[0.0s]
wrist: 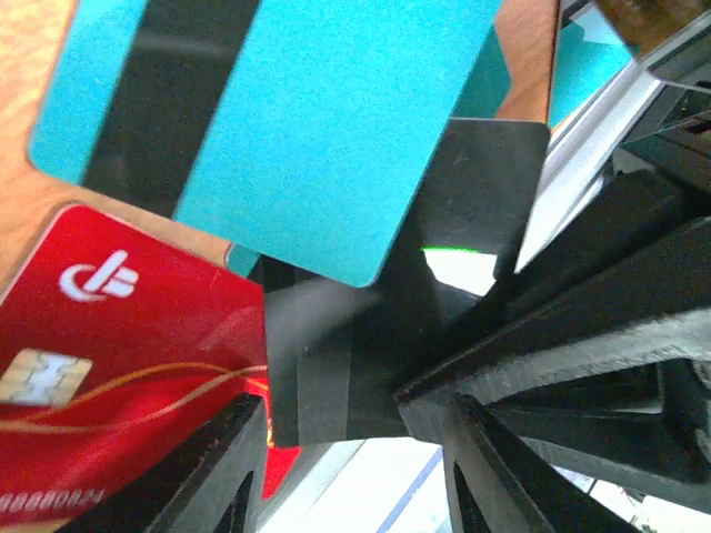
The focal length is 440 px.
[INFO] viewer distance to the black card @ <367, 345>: 10 centimeters
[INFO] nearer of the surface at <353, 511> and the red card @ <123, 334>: the red card @ <123, 334>
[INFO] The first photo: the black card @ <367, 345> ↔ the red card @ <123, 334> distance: 5 centimeters
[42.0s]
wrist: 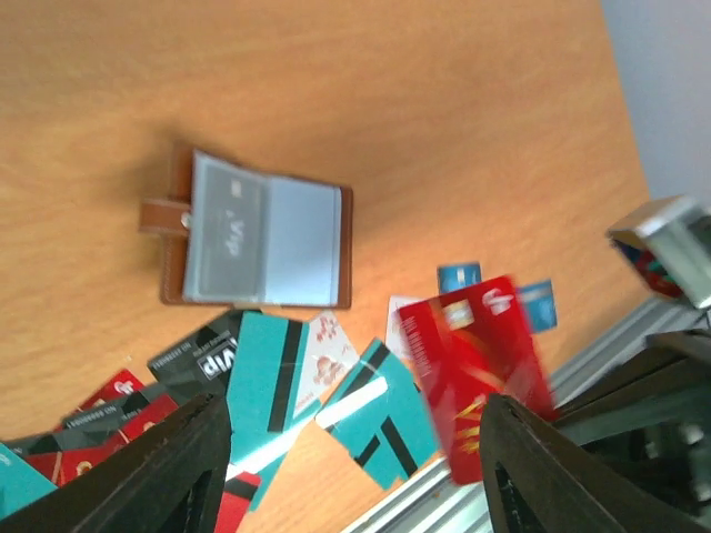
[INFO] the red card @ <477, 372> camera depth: 19 centimeters
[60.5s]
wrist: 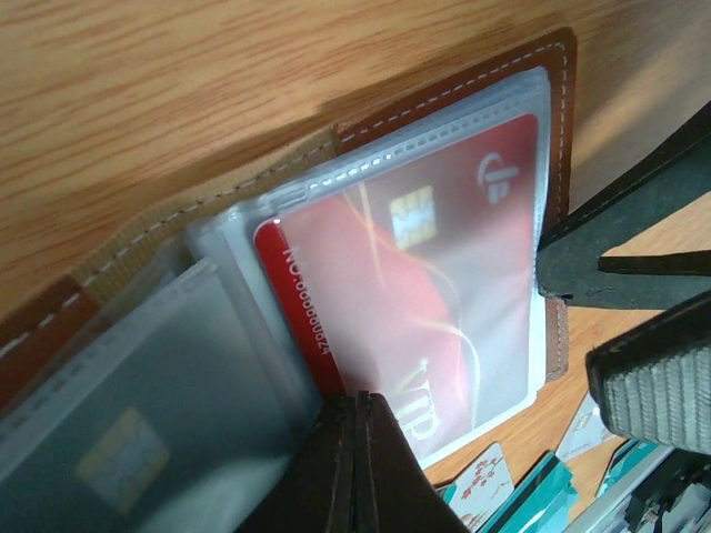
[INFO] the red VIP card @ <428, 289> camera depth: 9 centimeters
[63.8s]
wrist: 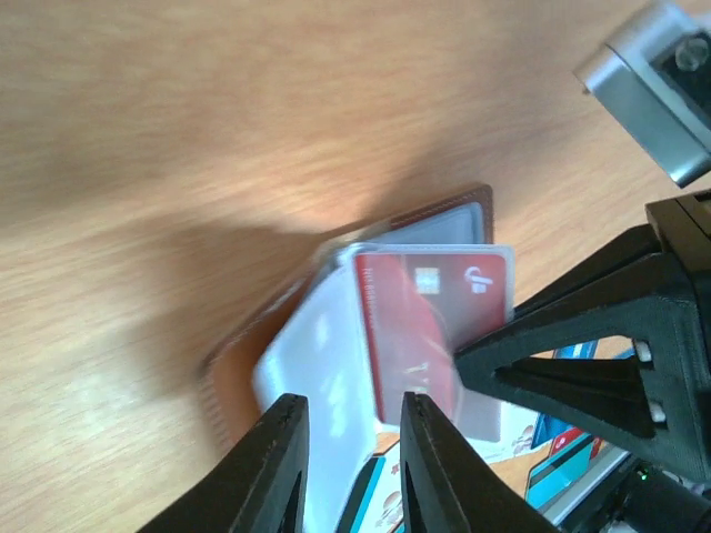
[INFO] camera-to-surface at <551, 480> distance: 34 centimeters
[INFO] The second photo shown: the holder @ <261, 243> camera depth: 32 centimeters
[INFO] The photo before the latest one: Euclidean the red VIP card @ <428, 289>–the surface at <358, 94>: 4 centimeters
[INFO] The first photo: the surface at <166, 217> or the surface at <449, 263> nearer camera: the surface at <166, 217>
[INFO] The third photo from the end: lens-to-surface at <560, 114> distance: 50 centimeters
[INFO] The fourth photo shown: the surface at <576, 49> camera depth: 20 centimeters
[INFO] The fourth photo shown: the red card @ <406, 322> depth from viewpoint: 17 centimeters
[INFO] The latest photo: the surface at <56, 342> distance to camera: 12 centimeters
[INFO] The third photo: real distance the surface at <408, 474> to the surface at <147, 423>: 4 centimeters
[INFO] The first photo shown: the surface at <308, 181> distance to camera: 7 centimeters
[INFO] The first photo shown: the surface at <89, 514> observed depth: 5 centimeters
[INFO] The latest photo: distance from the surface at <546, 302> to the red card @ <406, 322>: 5 centimeters
